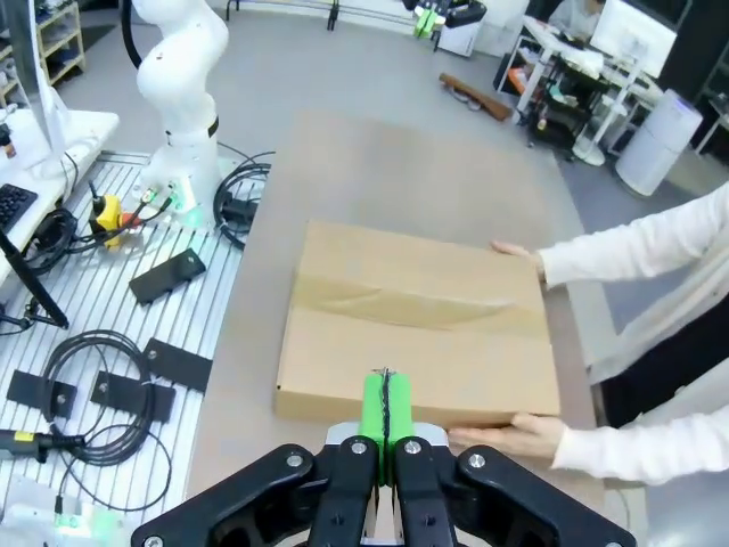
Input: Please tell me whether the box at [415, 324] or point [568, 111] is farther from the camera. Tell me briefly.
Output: point [568, 111]
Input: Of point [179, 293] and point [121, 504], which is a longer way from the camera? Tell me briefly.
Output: Probably point [179, 293].
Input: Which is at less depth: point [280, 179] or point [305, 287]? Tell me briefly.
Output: Should be point [305, 287].
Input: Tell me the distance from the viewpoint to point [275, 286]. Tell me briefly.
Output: About 0.615 metres from the camera.
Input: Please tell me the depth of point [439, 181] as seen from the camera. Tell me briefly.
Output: About 0.833 metres.
